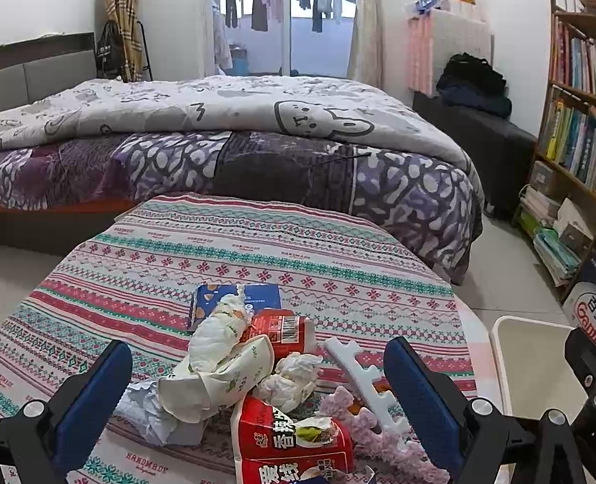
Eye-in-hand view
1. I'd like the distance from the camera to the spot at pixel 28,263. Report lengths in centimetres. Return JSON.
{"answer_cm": 75.1}
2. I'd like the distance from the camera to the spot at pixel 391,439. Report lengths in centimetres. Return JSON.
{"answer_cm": 20.6}
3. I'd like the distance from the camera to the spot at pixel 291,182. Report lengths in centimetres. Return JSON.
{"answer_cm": 57.2}
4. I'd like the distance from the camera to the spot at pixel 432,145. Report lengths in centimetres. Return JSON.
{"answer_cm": 60.3}
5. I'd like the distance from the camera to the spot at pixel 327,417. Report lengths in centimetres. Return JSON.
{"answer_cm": 21.1}
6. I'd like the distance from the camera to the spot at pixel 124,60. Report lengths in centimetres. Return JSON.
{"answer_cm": 187.1}
